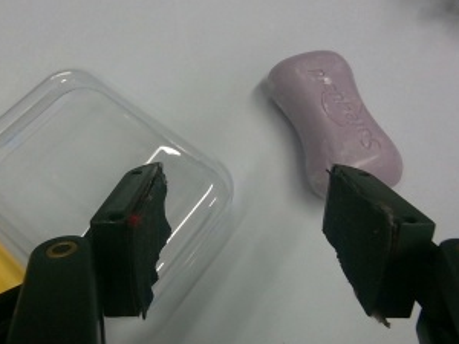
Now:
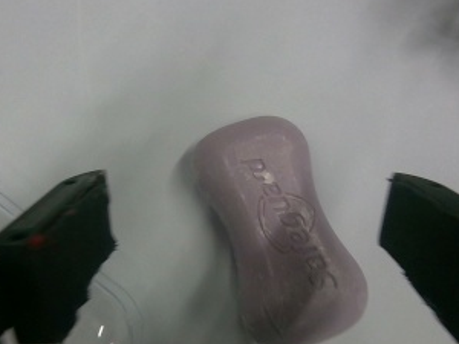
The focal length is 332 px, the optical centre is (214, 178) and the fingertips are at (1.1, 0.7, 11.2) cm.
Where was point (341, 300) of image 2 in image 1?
[385, 156]
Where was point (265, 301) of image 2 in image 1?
[330, 156]
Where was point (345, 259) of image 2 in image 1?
[384, 134]
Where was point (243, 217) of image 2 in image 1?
[309, 104]
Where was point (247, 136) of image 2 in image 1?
[310, 57]
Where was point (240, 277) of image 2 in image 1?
[306, 151]
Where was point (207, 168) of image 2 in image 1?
[282, 78]
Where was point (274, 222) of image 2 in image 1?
[333, 107]
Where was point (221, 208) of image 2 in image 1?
[292, 105]
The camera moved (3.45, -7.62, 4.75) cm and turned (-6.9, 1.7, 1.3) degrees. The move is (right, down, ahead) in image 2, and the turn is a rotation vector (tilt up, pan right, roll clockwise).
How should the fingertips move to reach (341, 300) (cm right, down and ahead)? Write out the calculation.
Match in image 1: (385, 156)
Lens distortion: small
With the camera's turn undone = (385, 156) rotated by (6.9, -1.7, -1.3) degrees = (374, 112)
Shift in y = 112 − 300 = -188 px
Pixels from centre = 112 − 178 = -66 px
Depth = (focal length × move down − pixels from centre × move ahead) / shift = (332 × (-7.62) − (-66) × 4.75) / (-188) = (-2529.84 − (-313.5)) / (-188) = -2216.34 / (-188) = 11.8 cm
Right of the camera = (x − centre x) × depth / focal length = (341 − 214) × 11.8 / 332 = 4.5 cm
Down from the camera = (y − centre y) × depth / focal length = (300 − 178) × 11.8 / 332 = 4.3 cm
From the fingertips = (right, down, depth) − fingertips = (4.5, 4.3, 11.8) − (1.1, 0.7, 11.2) = (3.4, 3.6, 0.6) cm
If I closed now, would that point be between the fingertips? no
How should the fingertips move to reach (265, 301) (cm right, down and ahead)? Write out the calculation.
Match in image 1: (330, 156)
Lens distortion: small
With the camera's turn undone = (330, 156) rotated by (6.9, -1.7, -1.3) degrees = (320, 113)
Shift in y = 113 − 301 = -188 px
Pixels from centre = 113 − 178 = -65 px
Depth = (focal length × move down − pixels from centre × move ahead) / shift = (332 × (-7.62) − (-65) × 4.75) / (-188) = (-2529.84 − (-308.75)) / (-188) = -2221.09 / (-188) = 11.8 cm
Right of the camera = (x − centre x) × depth / focal length = (265 − 214) × 11.8 / 332 = 1.8 cm
Down from the camera = (y − centre y) × depth / focal length = (301 − 178) × 11.8 / 332 = 4.4 cm
From the fingertips = (right, down, depth) − fingertips = (1.8, 4.4, 11.8) − (1.1, 0.7, 11.2) = (0.7, 3.7, 0.6) cm
If I closed now, would that point be between the fingertips? no
